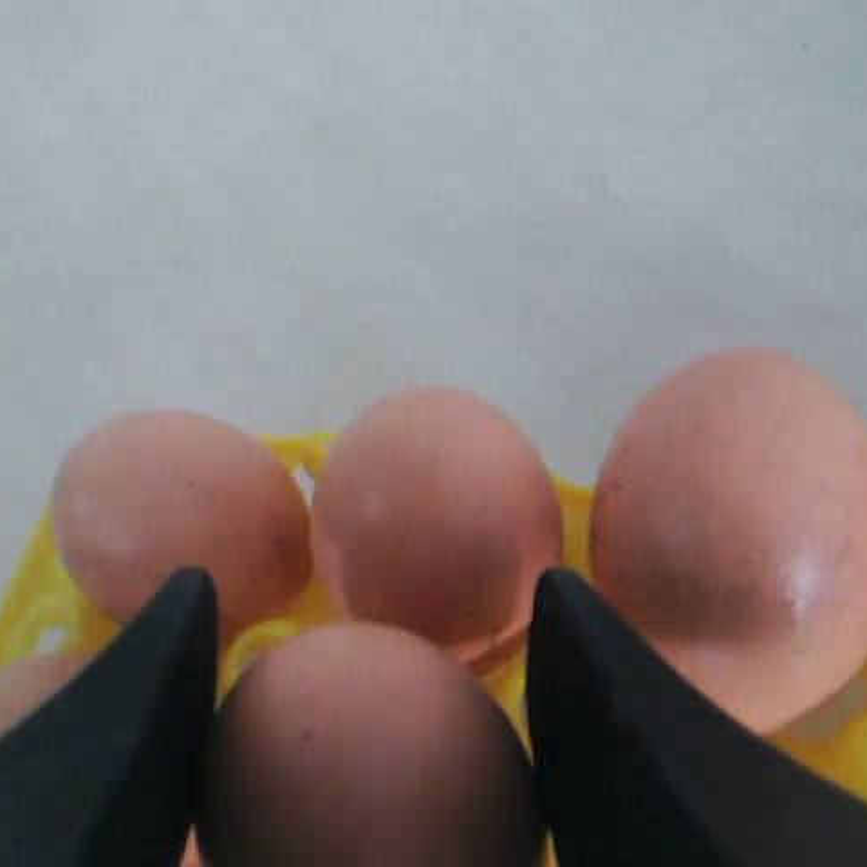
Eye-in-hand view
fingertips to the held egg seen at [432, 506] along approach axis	1.8 cm
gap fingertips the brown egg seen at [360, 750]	2.8 cm
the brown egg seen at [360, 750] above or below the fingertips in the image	below
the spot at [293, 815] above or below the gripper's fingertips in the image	below
